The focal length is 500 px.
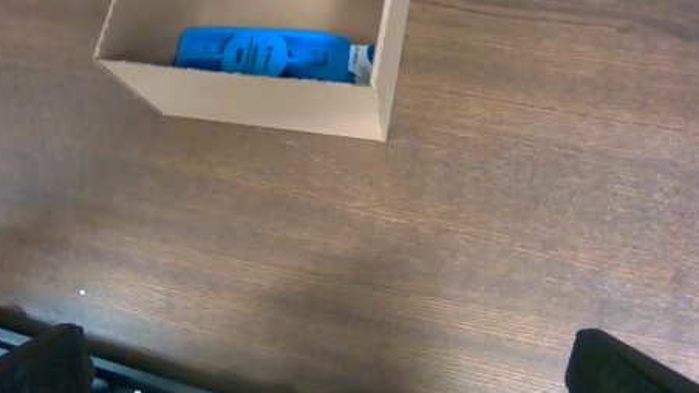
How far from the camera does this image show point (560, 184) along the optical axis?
0.366 metres

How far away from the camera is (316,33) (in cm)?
39.2

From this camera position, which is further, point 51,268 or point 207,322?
point 51,268

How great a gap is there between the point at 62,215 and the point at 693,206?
481 millimetres

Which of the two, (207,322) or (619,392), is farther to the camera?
(207,322)

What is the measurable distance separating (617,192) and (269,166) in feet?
0.842

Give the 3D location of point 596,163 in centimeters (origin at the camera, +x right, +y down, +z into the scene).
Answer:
(17.8, -2.4, 36.6)

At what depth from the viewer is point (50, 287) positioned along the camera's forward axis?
1.315 ft

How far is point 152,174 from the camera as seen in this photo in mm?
411

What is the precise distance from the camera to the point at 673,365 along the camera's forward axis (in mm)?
334

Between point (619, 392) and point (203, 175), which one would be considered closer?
point (619, 392)

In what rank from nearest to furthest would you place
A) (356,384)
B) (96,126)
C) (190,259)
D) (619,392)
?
(619,392), (356,384), (190,259), (96,126)

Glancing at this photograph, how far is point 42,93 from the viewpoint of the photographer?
17.42 inches

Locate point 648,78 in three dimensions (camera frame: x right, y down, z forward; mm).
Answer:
(222, -88, 374)

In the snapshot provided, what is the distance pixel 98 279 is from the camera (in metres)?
0.397

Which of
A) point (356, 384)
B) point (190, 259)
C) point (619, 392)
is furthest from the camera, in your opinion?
point (190, 259)

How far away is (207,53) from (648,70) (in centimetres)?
34.1

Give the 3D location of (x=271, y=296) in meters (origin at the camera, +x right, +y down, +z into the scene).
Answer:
(-0.058, 0.074, 0.376)

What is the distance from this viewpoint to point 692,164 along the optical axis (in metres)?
0.358

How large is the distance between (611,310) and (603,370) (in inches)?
11.56

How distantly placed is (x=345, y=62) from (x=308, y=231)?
13.4cm

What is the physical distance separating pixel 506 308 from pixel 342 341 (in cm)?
11.6

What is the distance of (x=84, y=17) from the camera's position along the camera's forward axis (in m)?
0.455
